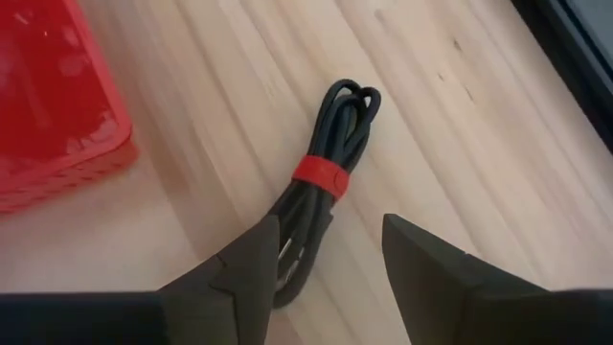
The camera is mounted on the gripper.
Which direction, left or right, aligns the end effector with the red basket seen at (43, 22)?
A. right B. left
B. left
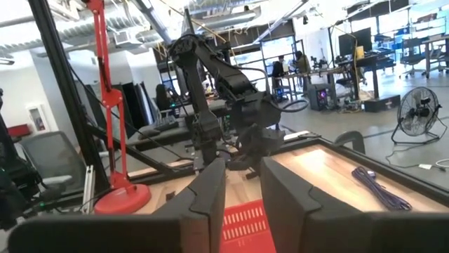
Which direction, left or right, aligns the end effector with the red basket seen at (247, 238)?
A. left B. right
B. right
